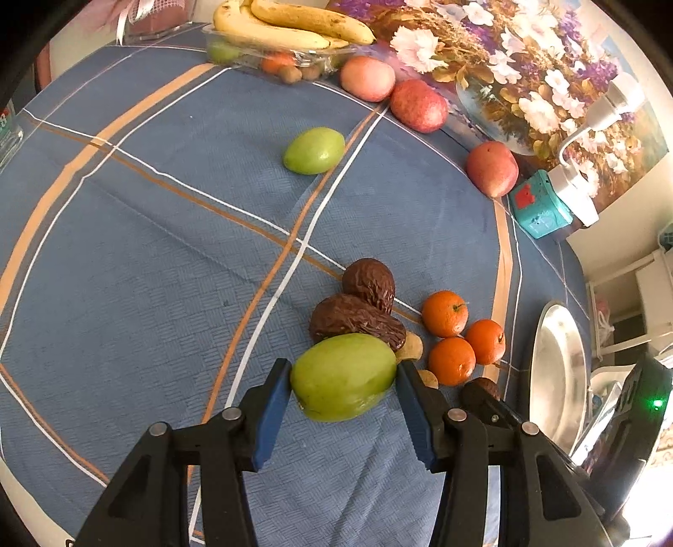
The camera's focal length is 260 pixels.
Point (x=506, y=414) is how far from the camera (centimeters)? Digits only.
12.4

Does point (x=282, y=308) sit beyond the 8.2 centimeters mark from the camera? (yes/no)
yes

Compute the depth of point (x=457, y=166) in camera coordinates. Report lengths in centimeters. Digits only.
27.8

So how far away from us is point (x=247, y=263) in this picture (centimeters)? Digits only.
15.0

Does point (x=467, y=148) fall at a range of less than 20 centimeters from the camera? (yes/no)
no

